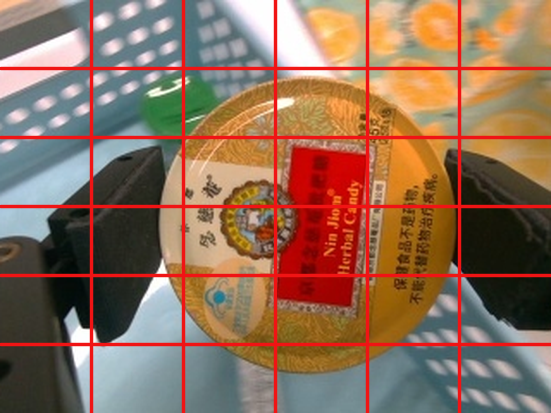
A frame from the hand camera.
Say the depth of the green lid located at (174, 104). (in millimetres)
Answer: 183
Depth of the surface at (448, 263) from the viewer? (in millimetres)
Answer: 78
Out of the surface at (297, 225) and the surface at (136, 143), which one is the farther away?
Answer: surface at (136, 143)
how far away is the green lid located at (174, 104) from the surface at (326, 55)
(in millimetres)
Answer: 136
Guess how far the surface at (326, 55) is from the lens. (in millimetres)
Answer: 271
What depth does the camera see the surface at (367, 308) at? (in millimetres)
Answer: 78
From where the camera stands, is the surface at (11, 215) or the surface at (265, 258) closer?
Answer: surface at (265, 258)
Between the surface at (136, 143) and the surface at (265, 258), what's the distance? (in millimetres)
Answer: 185
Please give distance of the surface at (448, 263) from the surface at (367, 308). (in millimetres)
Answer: 19
